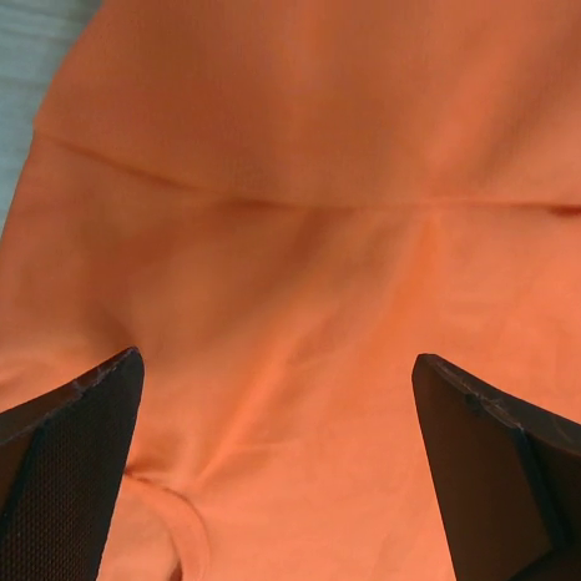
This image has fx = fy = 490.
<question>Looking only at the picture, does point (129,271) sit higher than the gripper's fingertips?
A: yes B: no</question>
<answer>A</answer>
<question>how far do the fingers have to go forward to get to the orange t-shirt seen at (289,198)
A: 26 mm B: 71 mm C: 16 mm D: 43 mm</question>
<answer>D</answer>
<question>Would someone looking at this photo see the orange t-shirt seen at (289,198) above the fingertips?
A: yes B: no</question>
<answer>A</answer>
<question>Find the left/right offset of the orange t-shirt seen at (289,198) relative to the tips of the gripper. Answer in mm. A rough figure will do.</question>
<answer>3 mm to the right.</answer>
